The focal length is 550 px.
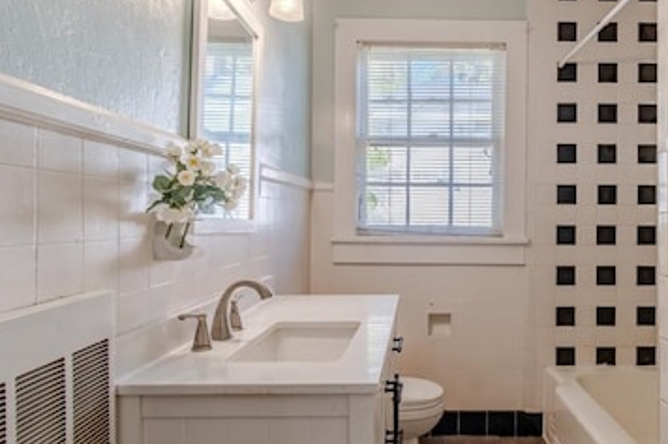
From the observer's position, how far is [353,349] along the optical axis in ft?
4.38

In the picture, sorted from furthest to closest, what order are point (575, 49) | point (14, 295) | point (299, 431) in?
point (575, 49), point (299, 431), point (14, 295)

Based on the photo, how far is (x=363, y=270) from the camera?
2.92 metres

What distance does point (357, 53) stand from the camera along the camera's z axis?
9.66ft

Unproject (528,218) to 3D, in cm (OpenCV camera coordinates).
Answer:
(104, -2, 277)

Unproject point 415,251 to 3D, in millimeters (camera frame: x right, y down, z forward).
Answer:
(448, 159, 2865)

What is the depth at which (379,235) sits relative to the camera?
2924 mm

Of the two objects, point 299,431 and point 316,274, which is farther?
point 316,274

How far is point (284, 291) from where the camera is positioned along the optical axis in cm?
248

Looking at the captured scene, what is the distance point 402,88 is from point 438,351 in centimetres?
143

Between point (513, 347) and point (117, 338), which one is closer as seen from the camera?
point (117, 338)

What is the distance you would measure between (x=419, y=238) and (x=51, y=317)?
215 cm

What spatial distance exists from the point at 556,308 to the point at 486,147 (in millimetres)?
940

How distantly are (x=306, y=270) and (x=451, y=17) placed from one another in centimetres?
156

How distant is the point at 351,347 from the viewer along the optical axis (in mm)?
1358

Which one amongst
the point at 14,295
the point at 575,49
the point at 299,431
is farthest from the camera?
the point at 575,49

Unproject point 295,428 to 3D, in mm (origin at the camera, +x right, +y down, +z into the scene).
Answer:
(-65, 392, 1057)

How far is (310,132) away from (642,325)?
2.06 metres

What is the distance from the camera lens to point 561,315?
274 cm

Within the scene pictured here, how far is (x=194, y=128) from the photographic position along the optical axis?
1514 millimetres

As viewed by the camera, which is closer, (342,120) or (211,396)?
(211,396)

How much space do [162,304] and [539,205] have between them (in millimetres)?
2071

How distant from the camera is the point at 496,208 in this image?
284 centimetres
